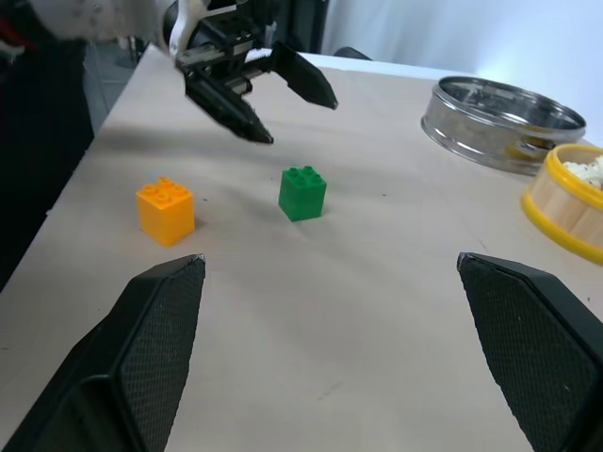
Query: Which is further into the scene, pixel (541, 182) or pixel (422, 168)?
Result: pixel (422, 168)
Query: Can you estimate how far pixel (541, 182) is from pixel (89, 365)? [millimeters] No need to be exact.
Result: 436 mm
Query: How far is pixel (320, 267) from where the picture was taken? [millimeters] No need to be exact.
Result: 287 mm
